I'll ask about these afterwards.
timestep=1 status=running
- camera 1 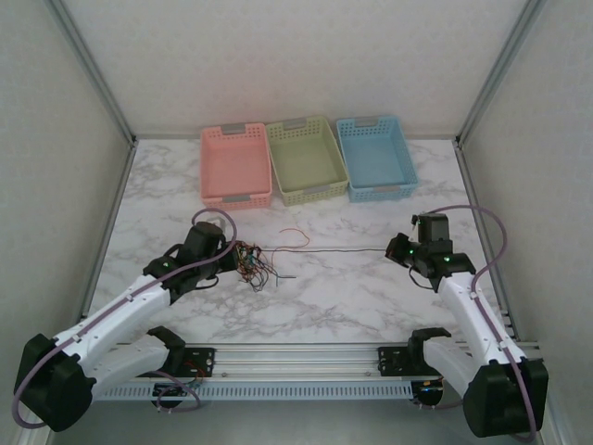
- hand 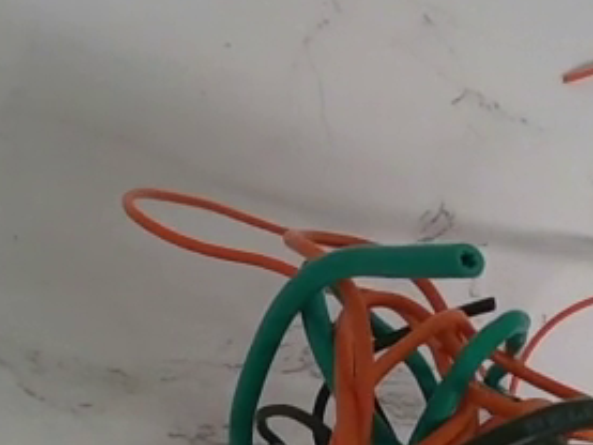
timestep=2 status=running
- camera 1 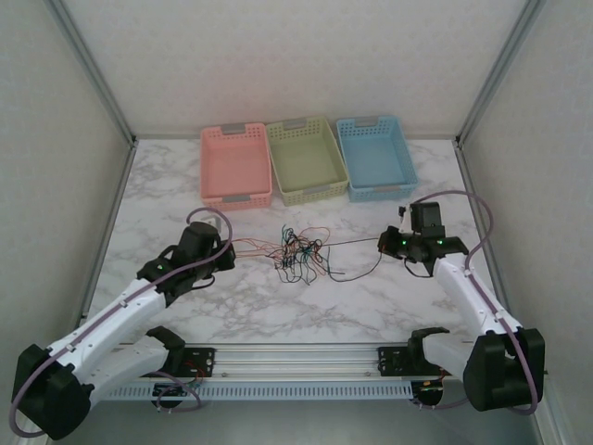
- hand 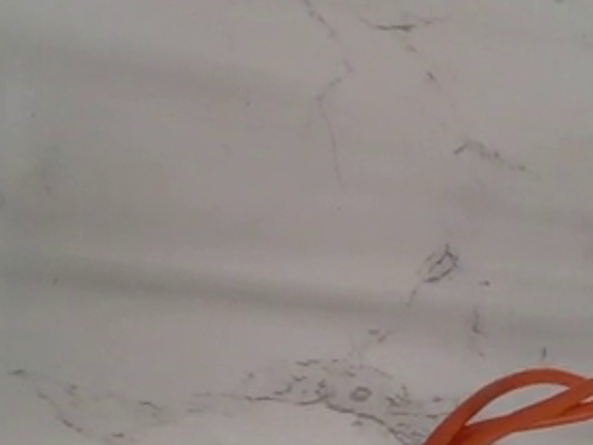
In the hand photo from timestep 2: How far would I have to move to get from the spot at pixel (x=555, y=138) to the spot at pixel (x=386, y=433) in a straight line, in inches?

4.3 in

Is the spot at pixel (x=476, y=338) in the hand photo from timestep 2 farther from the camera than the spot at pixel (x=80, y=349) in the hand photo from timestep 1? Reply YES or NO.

YES

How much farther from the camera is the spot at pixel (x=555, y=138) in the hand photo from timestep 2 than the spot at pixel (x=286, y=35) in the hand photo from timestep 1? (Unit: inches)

1.7 in

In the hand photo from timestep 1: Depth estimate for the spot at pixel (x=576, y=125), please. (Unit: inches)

9.6 in

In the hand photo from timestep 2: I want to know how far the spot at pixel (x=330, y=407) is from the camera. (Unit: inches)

8.4 in

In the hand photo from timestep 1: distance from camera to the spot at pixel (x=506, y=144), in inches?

9.2 in

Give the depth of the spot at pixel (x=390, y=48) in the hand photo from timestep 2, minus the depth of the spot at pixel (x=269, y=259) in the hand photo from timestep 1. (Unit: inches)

1.9 in

